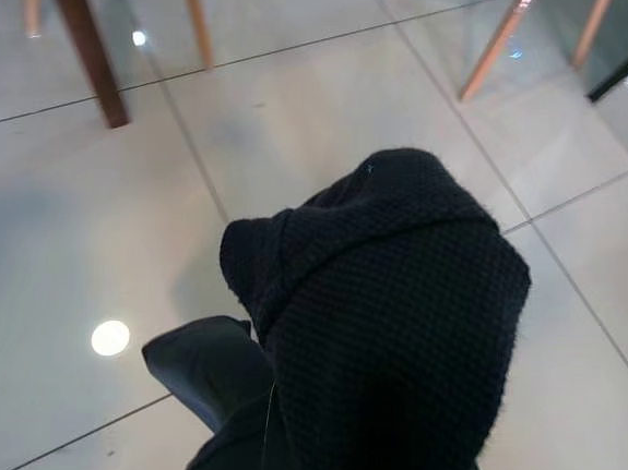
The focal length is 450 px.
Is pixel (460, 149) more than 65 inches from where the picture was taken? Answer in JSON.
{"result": false}
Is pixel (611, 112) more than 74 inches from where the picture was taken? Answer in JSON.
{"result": false}
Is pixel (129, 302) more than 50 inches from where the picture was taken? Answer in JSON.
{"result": false}
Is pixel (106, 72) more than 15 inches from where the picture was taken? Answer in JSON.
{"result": true}
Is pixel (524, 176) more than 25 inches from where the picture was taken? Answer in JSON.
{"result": true}
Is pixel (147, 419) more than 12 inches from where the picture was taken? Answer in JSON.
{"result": true}
